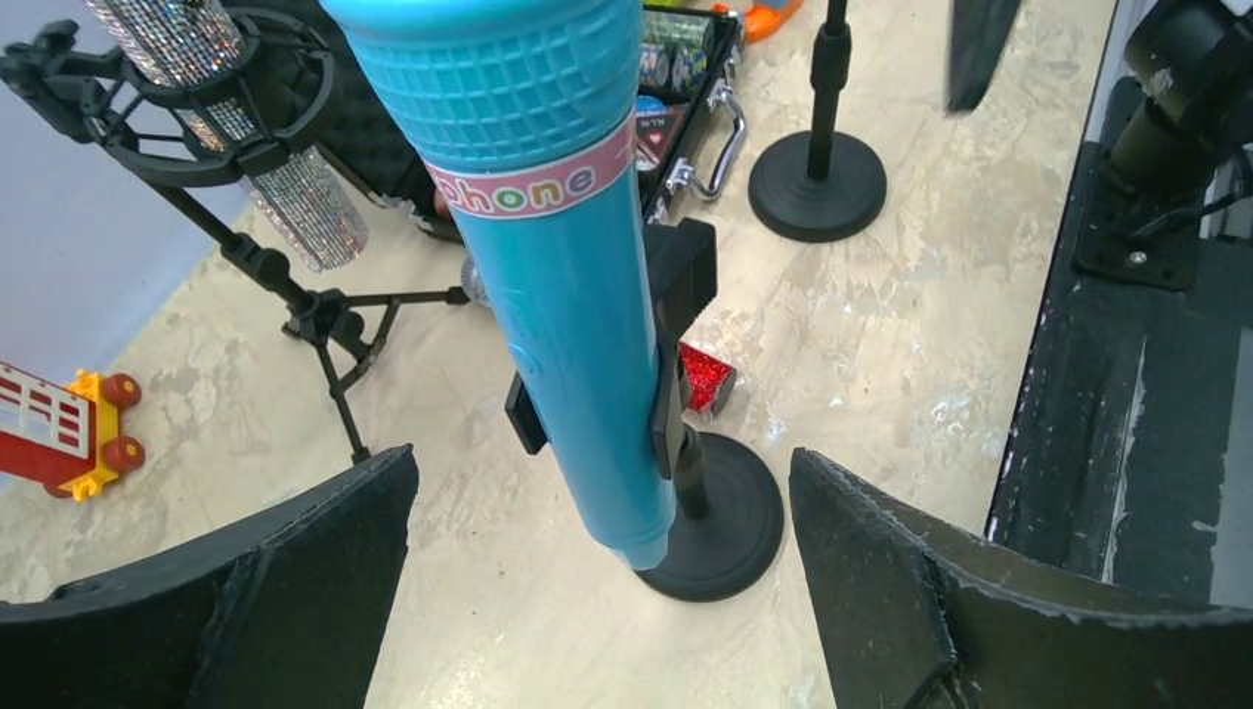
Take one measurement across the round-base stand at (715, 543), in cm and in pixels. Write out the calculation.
Real span ≈ 10.0 cm
Edge pixels: (690, 600), (756, 456)
Apparent span = √((756 − 690)² + (600 − 456)²) = 158 px
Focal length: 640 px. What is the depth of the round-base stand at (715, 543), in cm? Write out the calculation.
Distance from the camera = focal length × real span / apparent span = 640 × 10.0 / 158 = 40.5 cm
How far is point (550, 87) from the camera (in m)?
0.086
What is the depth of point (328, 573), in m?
0.104
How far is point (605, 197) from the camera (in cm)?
10.6
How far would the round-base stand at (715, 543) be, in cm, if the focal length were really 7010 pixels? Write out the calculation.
Distance from the camera = focal length × real span / apparent span = 7010 × 10.0 / 158 = 443.7 cm
